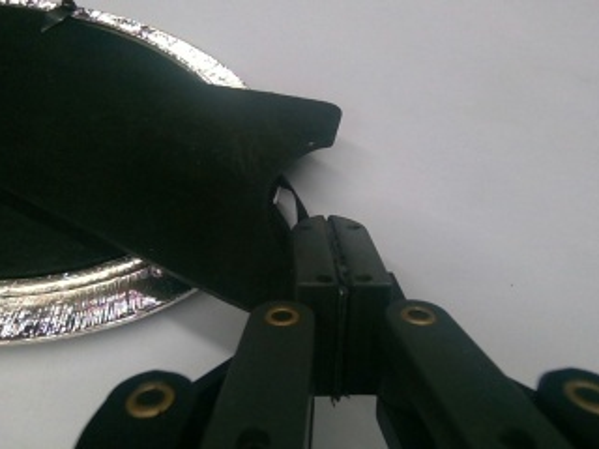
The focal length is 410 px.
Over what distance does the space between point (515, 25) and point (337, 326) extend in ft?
0.641

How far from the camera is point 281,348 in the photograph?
0.198 feet

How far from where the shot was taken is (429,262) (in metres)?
0.125

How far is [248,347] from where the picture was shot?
2.39 inches

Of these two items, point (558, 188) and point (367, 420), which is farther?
point (558, 188)

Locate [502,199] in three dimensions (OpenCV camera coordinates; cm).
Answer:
(7.0, -0.9, 14.1)

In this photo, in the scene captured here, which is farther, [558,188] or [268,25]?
[268,25]

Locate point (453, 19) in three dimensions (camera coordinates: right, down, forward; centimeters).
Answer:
(7.3, -9.7, 19.4)

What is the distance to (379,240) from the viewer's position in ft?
0.415

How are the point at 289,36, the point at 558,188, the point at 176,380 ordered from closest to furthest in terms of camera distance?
the point at 176,380
the point at 558,188
the point at 289,36

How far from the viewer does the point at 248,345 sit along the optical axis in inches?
2.40

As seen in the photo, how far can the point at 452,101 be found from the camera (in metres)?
0.164

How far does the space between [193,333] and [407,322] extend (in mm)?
60

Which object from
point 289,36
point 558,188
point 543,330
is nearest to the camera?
point 543,330

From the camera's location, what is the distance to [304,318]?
0.220 feet

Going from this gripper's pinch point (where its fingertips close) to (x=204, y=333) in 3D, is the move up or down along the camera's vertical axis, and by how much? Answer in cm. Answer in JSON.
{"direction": "down", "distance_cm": 2.2}

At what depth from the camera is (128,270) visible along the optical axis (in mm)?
88

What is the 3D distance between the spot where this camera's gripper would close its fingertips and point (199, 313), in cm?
3.7

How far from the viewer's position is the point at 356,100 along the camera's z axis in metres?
0.157

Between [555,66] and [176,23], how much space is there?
168mm

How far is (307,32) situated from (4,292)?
0.148 metres

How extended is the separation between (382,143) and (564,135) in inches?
3.00

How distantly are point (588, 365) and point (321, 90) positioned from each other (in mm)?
124

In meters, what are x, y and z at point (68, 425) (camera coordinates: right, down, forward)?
(-0.053, 0.046, 0.091)

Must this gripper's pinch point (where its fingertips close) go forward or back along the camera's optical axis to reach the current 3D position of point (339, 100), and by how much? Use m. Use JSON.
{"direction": "forward", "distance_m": 0.044}

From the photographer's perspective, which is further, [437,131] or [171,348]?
[437,131]

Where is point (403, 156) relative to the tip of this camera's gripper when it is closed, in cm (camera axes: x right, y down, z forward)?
(3.1, -3.1, 3.3)
